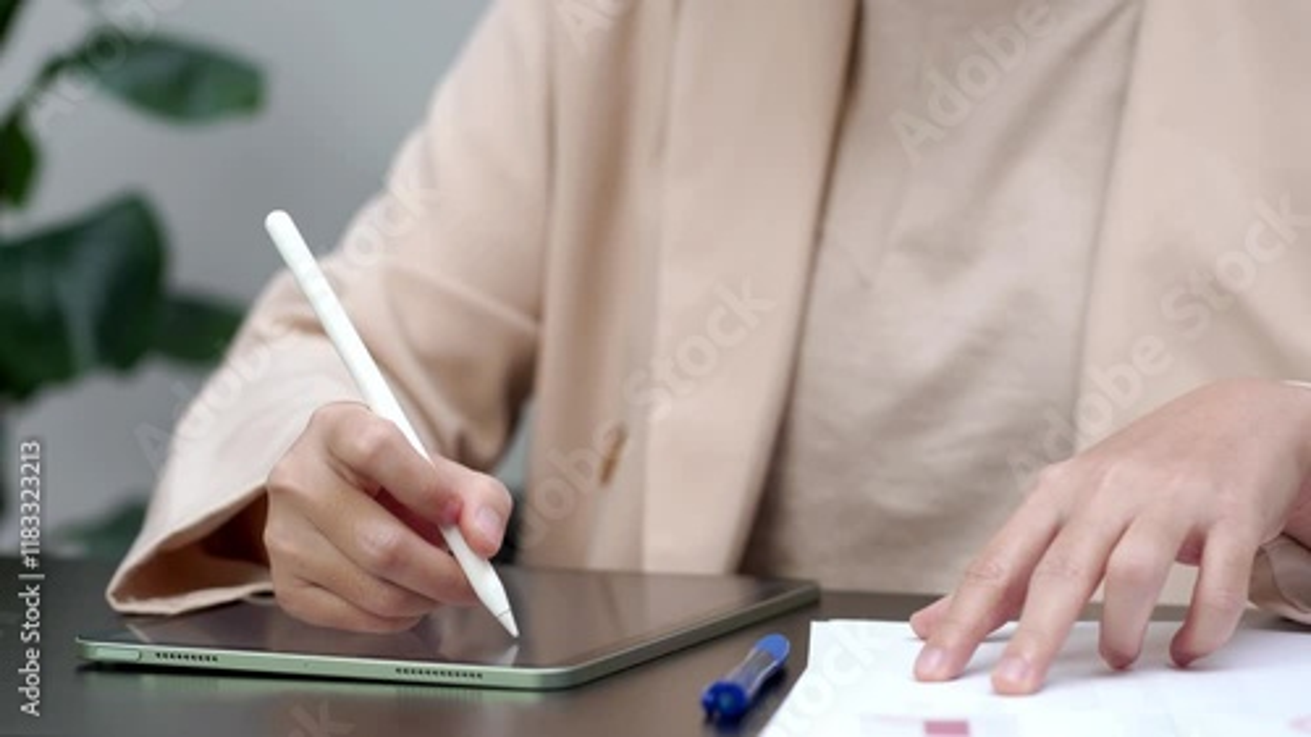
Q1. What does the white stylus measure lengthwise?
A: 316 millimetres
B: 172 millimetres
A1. B

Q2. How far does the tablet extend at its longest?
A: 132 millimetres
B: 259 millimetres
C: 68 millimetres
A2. B

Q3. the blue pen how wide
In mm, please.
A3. 11 millimetres

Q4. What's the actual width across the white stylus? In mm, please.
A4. 8 millimetres

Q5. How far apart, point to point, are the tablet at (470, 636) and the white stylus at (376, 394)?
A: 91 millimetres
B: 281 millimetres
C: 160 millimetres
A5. A

